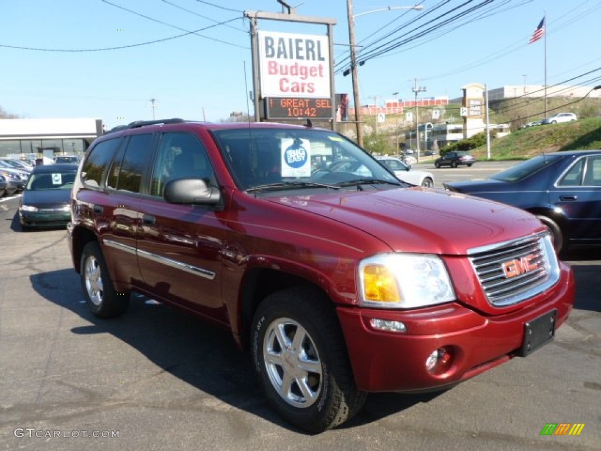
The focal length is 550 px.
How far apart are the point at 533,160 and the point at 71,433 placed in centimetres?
694

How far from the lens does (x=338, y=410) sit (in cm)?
294

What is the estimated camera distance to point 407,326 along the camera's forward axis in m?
2.64

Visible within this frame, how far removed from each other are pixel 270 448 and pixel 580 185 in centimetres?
604

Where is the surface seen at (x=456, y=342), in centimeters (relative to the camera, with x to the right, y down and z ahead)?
(76, 57, 268)

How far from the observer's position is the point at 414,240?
9.18 ft

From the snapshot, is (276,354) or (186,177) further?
(186,177)

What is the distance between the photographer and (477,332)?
274cm

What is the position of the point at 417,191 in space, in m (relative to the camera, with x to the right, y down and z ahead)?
(0.85, -0.25, 3.98)

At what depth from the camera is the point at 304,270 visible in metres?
2.93

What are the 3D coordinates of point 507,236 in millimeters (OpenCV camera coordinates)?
(1155, 64, 3057)

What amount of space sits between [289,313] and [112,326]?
2.91 metres

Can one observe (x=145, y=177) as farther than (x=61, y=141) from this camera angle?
No

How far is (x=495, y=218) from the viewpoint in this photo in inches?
128

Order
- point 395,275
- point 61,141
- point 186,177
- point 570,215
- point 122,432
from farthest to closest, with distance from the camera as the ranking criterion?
point 61,141 → point 570,215 → point 186,177 → point 122,432 → point 395,275

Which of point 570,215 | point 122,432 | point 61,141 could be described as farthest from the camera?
point 61,141

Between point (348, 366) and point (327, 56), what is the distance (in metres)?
17.7

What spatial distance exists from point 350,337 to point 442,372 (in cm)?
49

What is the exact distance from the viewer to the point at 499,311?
285 centimetres

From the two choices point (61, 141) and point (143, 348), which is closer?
point (143, 348)

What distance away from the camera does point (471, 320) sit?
108 inches

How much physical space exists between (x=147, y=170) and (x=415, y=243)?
8.69ft

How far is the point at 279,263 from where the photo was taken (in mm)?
3080
